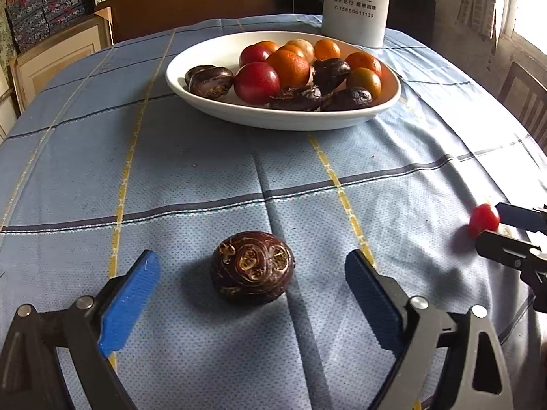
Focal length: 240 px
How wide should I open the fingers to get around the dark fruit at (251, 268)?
4.1 cm
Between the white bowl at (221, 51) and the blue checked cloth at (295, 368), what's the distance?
35.0 cm
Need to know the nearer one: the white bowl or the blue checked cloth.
The blue checked cloth
